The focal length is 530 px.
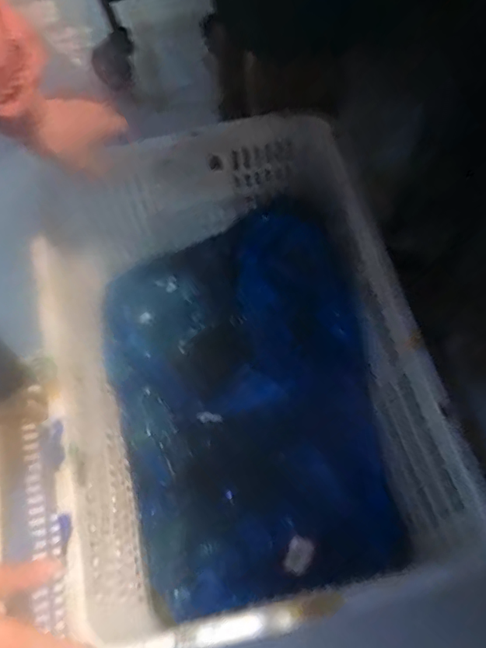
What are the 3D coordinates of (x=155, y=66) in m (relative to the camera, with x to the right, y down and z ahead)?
(-0.196, -0.572, 1.292)

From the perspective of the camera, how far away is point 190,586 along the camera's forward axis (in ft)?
2.240

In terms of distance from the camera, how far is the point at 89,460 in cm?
60.9

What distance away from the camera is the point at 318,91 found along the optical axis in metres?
0.750

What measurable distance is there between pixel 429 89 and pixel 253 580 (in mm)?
725

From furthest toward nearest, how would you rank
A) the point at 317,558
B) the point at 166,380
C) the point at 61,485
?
the point at 166,380 → the point at 317,558 → the point at 61,485

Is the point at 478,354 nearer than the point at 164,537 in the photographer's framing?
No

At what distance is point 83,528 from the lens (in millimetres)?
521

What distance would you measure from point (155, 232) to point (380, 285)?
0.392 meters

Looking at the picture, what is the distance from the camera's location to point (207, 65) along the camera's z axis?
1298mm

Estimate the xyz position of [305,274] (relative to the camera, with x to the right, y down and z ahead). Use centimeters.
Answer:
(8.5, -6.2, 72.6)

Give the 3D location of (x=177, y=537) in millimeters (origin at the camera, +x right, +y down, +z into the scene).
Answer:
(-91, 297, 708)

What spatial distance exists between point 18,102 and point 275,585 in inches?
24.34

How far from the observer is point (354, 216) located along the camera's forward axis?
69.8 cm

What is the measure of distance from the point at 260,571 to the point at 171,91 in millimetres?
1082

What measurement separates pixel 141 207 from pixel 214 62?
62.7 cm

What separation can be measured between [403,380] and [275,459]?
8.19 inches

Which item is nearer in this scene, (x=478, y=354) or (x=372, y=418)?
(x=372, y=418)

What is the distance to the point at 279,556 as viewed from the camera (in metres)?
0.689

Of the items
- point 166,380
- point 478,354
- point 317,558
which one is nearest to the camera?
point 317,558

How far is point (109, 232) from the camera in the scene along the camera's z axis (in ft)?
2.778

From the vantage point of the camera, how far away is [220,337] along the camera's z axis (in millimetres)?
722

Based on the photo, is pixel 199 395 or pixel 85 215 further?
pixel 85 215
